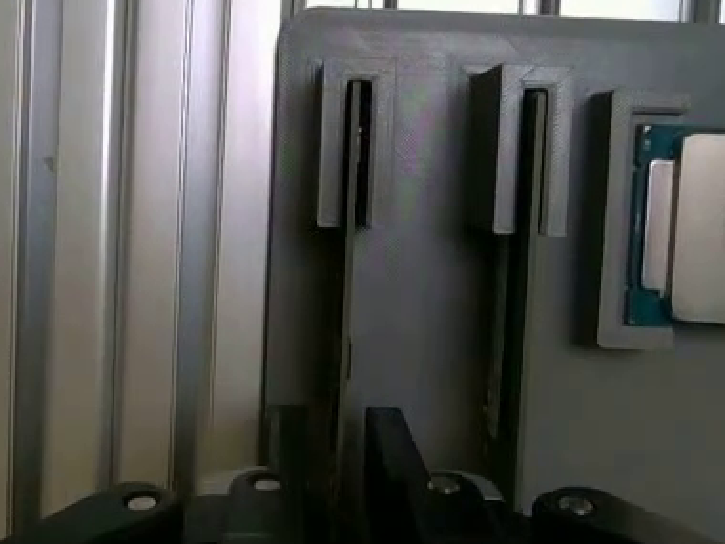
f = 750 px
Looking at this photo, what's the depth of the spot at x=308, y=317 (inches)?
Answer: ~7.2 inches
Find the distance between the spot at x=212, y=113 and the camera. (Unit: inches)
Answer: ~7.0 inches
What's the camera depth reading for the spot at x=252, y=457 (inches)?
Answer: ~7.3 inches
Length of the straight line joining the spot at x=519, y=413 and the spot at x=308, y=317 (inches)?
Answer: ~2.1 inches
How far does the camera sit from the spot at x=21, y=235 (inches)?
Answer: ~6.9 inches
